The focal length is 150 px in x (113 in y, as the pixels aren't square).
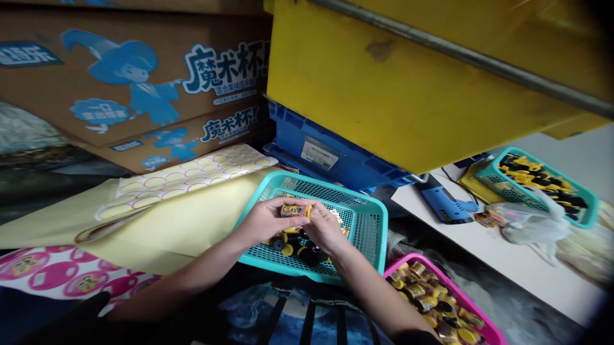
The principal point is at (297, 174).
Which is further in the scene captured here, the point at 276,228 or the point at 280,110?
the point at 280,110

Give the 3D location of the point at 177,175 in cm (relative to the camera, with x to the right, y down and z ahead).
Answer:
(-33.2, 0.5, 41.5)

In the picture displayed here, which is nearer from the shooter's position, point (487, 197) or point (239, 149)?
point (239, 149)

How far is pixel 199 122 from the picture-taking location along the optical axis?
383 mm

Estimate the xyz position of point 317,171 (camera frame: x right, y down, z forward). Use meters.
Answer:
(0.064, -0.012, 0.494)

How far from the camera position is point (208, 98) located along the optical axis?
32.4 cm

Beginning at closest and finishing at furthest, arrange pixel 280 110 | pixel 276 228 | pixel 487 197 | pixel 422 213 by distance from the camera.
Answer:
pixel 276 228
pixel 280 110
pixel 422 213
pixel 487 197

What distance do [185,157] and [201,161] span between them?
4.6cm

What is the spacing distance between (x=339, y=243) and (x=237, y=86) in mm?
473

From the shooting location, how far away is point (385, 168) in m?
0.31

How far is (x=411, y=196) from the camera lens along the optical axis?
1.764ft

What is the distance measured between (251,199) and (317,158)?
0.23m

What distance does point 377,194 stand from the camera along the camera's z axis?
760 millimetres

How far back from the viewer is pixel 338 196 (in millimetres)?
443

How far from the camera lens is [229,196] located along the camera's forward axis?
38.5cm

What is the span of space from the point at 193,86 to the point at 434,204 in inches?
30.91

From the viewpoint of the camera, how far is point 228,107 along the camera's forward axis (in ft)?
1.28

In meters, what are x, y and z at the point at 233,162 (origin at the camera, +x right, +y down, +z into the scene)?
(-0.197, -0.045, 0.459)

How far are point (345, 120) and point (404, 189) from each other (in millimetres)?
462

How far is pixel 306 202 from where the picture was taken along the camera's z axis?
24.6 cm

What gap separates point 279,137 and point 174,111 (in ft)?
0.83

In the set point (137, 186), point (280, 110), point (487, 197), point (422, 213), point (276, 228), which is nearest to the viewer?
point (276, 228)

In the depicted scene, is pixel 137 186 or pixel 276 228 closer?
pixel 276 228
